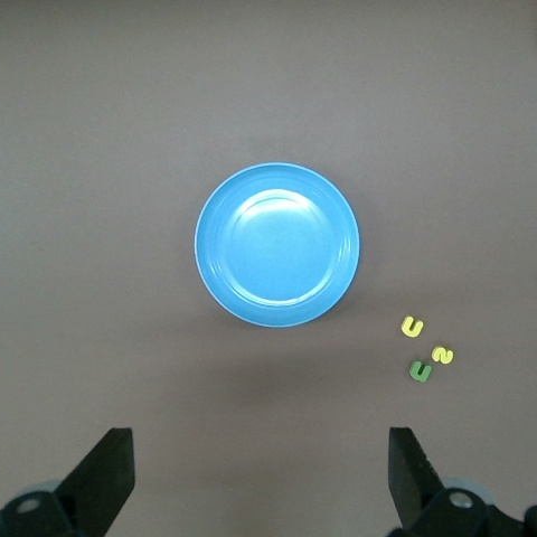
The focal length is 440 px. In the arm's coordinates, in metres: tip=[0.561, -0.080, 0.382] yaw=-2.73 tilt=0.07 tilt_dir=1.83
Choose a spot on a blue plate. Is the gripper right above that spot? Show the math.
Blue plate: pixel (278, 229)
Spot straight below the gripper: (285, 275)
Gap right in the image ≈ -0.008 m
Gap up in the image ≈ 0.057 m
Image right, in the arm's axes = (cos(yaw), sin(yaw)) = (cos(-2.73), sin(-2.73)) = (-0.916, -0.400)
Image up, in the arm's axes = (-sin(yaw), cos(yaw)) = (0.400, -0.916)
Move = gap right × image right + gap up × image up = -0.008 × (-0.916, -0.400) + 0.057 × (0.400, -0.916) = (0.030, -0.049) m
Target = tip + move = (0.561, -0.080) + (0.030, -0.049) = (0.591, -0.129) m
Distance to move = √(0.030² + (-0.049)²) = 0.057 m
Lined up (within 0.02 m)? 0.057 ≥ 0.02, so no
